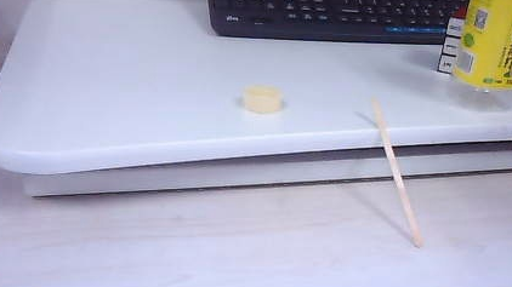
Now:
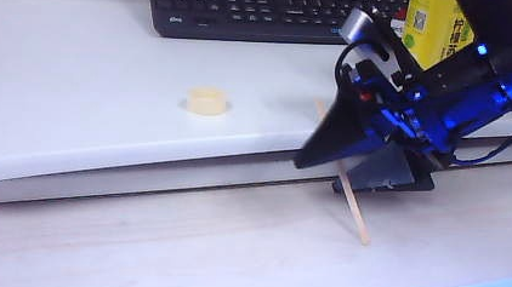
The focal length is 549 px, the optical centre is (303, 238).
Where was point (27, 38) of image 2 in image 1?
[90, 36]
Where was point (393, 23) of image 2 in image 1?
[452, 22]
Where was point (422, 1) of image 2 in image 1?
[484, 0]
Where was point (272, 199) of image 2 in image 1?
[324, 198]
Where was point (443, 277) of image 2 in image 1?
[499, 283]
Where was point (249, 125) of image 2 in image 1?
[304, 124]
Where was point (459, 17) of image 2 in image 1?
out of view
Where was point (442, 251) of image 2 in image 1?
[498, 256]
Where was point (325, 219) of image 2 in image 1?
[378, 220]
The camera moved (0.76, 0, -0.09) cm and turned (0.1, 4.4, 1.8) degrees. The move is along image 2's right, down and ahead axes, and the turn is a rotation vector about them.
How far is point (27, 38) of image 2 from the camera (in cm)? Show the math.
Same point in image 1: (90, 36)
Lens distortion: small
With the camera's turn undone = (90, 36) rotated by (-0.1, -4.4, -1.8) degrees = (34, 38)
Disparity in x = 34 - 27 = 7 px, too small to triangulate
Estimated depth: about 58.4 cm
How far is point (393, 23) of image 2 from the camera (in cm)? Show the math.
Same point in image 1: (452, 22)
Lens distortion: small
With the camera's turn undone = (452, 22) rotated by (-0.1, -4.4, -1.8) degrees = (401, 23)
Disparity in x = 401 - 393 = 8 px, too small to triangulate
Estimated depth: about 59.8 cm
